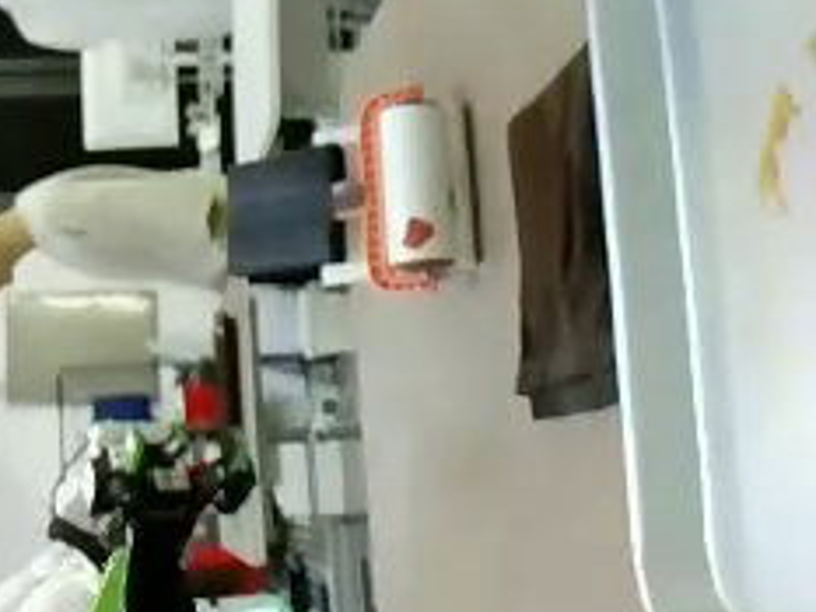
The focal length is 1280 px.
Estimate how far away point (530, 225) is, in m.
0.684
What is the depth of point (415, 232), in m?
0.799
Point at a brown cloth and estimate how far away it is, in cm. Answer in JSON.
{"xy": [569, 368], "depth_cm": 62.3}
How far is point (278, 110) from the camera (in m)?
1.960
